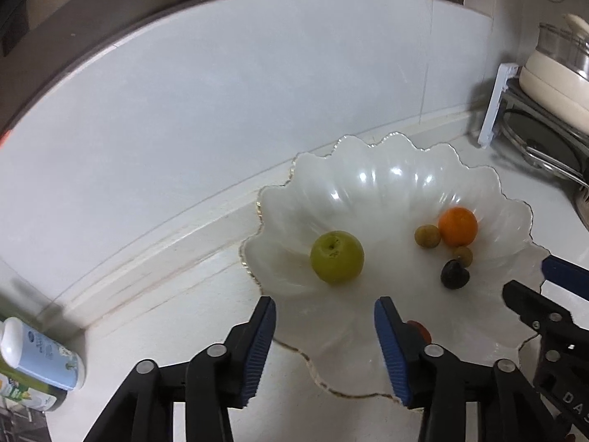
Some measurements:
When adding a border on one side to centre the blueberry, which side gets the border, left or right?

right

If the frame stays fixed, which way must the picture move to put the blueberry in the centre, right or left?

left

